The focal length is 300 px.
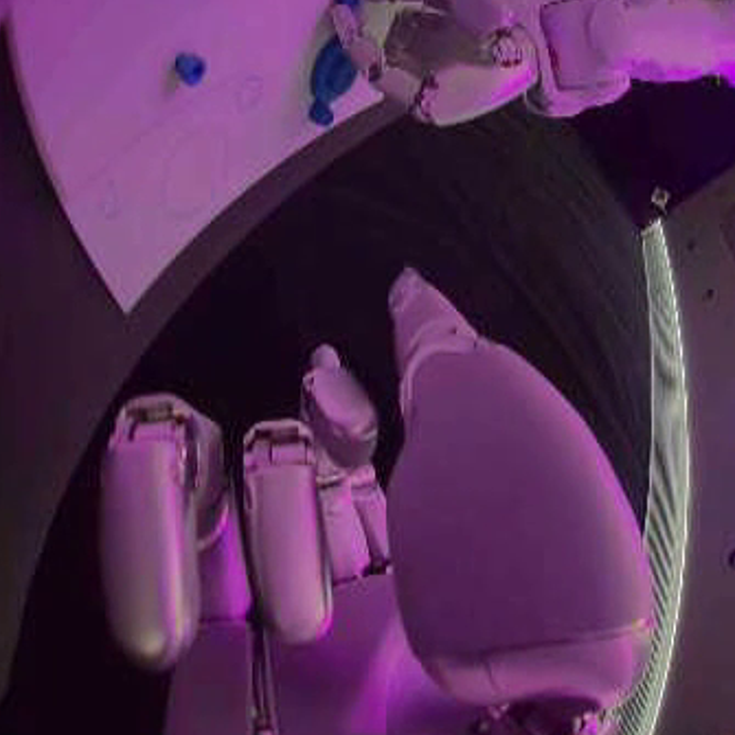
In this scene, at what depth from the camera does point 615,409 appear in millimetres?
1169

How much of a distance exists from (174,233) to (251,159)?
0.09 metres

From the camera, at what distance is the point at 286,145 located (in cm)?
27.4

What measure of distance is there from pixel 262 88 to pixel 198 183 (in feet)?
0.25

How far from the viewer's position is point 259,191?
29.6 cm

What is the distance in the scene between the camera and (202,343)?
30.4 cm

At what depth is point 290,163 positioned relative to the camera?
0.31 meters

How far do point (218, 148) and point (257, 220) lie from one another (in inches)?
5.64

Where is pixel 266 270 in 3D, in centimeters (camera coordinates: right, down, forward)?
(-12.6, -9.6, 35.3)

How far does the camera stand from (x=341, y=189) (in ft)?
1.40

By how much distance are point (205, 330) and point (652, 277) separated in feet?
10.90

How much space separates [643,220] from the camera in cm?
207.4

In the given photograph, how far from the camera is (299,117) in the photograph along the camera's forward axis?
0.26 m

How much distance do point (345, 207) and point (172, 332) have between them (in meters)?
0.28

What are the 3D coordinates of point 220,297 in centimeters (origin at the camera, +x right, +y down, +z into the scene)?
(-16.8, -6.5, 31.7)

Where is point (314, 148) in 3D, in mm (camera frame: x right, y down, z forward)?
(-72, -221, 338)

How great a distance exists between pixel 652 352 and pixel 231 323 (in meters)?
2.82

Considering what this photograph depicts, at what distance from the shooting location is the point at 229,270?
323 millimetres

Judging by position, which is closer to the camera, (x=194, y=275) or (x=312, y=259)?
(x=194, y=275)
